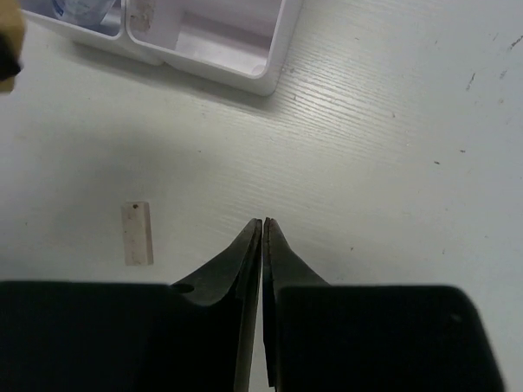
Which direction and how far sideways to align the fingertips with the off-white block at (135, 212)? 4.5 in to the left.
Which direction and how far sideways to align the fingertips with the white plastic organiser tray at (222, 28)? 1.6 in to the left.
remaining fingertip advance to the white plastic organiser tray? Approx. 7.7 in.
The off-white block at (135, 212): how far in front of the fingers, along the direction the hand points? Approx. 3.3 in.
